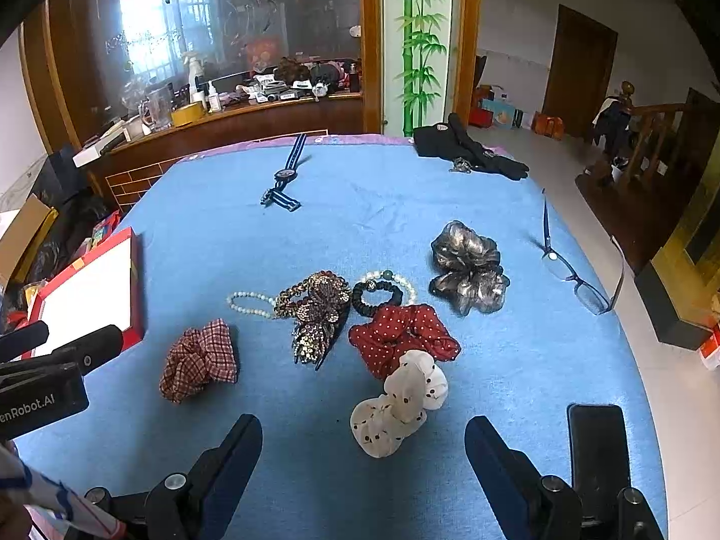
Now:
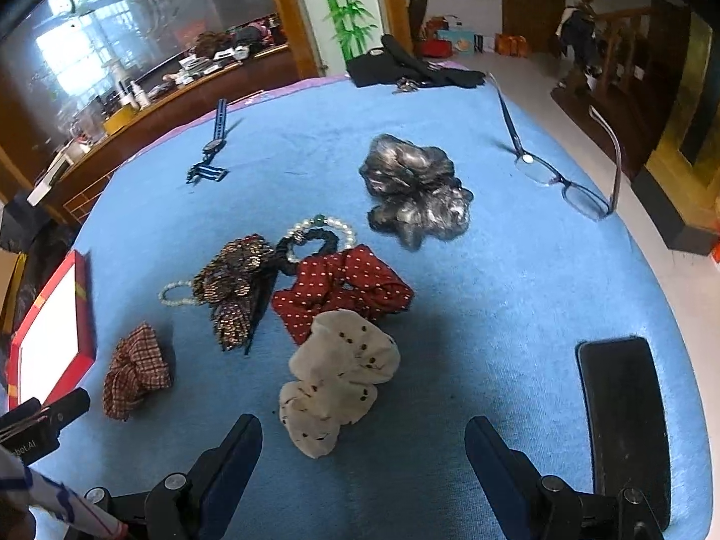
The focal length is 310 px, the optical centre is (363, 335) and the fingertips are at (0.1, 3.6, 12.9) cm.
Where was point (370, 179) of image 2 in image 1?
[437, 253]
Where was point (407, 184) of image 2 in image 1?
[465, 264]
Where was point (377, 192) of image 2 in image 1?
[440, 264]
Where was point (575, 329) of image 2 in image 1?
[569, 394]
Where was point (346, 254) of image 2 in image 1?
[415, 309]
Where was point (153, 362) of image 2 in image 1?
[225, 357]
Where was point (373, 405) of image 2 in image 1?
[422, 425]
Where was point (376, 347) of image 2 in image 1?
[437, 382]
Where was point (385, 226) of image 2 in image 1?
[443, 294]
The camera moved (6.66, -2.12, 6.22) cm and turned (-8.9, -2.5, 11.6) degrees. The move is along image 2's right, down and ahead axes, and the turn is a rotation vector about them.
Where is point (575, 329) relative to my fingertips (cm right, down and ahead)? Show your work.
In image 1: (569, 394)
Lens distortion: too large to triangulate
Depth by eye ≈ 20.4 cm
Right of the camera ≈ 16.9 cm
Down from the camera ≈ -0.5 cm
From the fingertips = (right, down, depth) - fingertips = (16.9, -0.5, 20.4) - (0.1, 3.6, 12.9) = (16.8, -4.1, 7.5) cm
Between the fingers? no
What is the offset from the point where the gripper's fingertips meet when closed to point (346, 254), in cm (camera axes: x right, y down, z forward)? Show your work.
In image 1: (415, 309)
Lens distortion: small
Corrected for the turn = (415, 309) rotated by (8.9, 2.5, -11.6) degrees = (419, 248)
Disparity in x = 419 - 346 = 73 px
Pixels from centre = 419 - 363 = 56 px
Depth = (focal length × move right - pixels from centre × move ahead) / disparity = (310 × 6.66 - 56 × 6.22) / 73 = (2064.6 - 348.32) / 73 = 1716.28 / 73 = 23.5 cm
Right of the camera ≈ -1.3 cm
Down from the camera ≈ -6.3 cm
From the fingertips = (right, down, depth) - fingertips = (-1.3, -6.3, 23.5) - (0.1, 3.6, 12.9) = (-1.4, -9.9, 10.6) cm
Between the fingers? no
